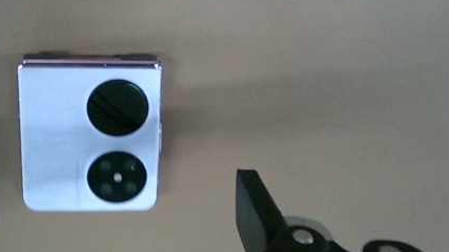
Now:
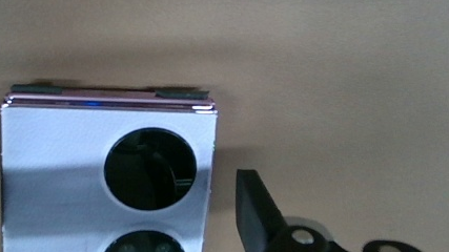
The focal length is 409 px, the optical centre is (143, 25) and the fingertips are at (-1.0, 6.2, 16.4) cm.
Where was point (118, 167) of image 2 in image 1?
[96, 107]
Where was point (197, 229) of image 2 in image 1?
[152, 150]
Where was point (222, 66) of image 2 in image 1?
[167, 39]
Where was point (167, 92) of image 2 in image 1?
[128, 56]
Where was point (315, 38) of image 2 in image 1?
[232, 19]
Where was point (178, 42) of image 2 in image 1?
[135, 23]
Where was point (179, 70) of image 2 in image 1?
[137, 42]
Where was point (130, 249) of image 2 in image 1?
[107, 164]
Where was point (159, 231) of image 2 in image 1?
[126, 152]
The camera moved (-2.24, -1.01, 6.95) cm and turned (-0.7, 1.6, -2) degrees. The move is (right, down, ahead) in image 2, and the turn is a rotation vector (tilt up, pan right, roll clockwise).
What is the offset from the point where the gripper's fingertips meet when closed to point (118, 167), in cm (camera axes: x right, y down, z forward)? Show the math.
Match in image 1: (96, 107)
Lens distortion: small
With the camera's turn undone = (96, 107) rotated by (0.7, -1.6, 2) degrees = (82, 100)
Disparity in y = 100 - 167 = -67 px
Pixels from centre = 100 - 25 = 75 px
Depth = (focal length * move down - pixels from centre * move ahead) / disparity = (409 * (-1.01) - 75 * 6.95) / (-67) = (-413.09 - 521.25) / (-67) = -934.34 / (-67) = 13.9 cm
Right of the camera = (x - centre x) * depth / focal length = (118 - 143) * 13.9 / 409 = -0.8 cm
Down from the camera = (y - centre y) * depth / focal length = (167 - 25) * 13.9 / 409 = 4.8 cm
From the fingertips = (right, down, depth) - fingertips = (-0.8, 4.8, 13.9) - (-1.0, 6.2, 16.4) = (0.2, -1.4, -2.5) cm
Between the fingers? maybe
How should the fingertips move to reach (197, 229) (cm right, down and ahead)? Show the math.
Match in image 1: (152, 150)
Lens distortion: small
With the camera's turn undone = (152, 150) rotated by (0.7, -1.6, 2) degrees = (136, 145)
Disparity in y = 145 - 229 = -84 px
Pixels from centre = 145 - 25 = 120 px
Depth = (focal length * move down - pixels from centre * move ahead) / disparity = (409 * (-1.01) - 120 * 6.95) / (-84) = (-413.09 - 834) / (-84) = -1247.09 / (-84) = 14.8 cm
Right of the camera = (x - centre x) * depth / focal length = (197 - 143) * 14.8 / 409 = 2.0 cm
Down from the camera = (y - centre y) * depth / focal length = (229 - 25) * 14.8 / 409 = 7.4 cm
From the fingertips = (right, down, depth) - fingertips = (2.0, 7.4, 14.8) - (-1.0, 6.2, 16.4) = (3.0, 1.2, -1.6) cm
Between the fingers? maybe
